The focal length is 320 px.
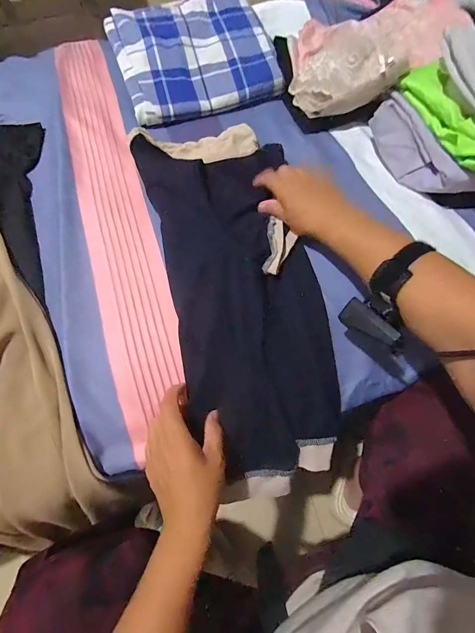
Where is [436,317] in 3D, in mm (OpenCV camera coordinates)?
(191, 2, 315)

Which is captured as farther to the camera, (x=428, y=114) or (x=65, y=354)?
(x=428, y=114)

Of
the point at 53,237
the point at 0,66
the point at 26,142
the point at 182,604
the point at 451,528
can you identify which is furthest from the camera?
the point at 0,66

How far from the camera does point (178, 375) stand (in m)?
0.404

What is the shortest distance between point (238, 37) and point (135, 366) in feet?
2.066

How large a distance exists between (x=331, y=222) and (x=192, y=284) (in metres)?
0.191

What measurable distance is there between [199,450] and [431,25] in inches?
31.99

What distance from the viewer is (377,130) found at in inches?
20.81

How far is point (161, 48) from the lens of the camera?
584 mm

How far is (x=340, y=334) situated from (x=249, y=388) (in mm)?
140

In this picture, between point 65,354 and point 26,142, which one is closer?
point 65,354

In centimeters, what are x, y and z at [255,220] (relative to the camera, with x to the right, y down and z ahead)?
(2.5, -13.6, 46.6)

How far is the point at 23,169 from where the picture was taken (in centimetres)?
52.9

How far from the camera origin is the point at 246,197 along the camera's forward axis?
0.484 metres

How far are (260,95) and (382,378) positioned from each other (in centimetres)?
52.2

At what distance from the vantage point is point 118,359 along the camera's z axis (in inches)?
15.93

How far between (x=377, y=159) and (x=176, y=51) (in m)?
0.405

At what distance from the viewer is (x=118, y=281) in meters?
0.445

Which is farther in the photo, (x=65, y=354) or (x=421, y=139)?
(x=421, y=139)

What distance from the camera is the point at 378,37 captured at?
1.719 ft

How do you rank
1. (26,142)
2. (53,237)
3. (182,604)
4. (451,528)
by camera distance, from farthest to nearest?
(26,142), (53,237), (451,528), (182,604)

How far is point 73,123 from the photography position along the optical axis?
57.0 cm

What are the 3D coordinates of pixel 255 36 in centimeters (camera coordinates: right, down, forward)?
(3.4, -51.7, 61.4)
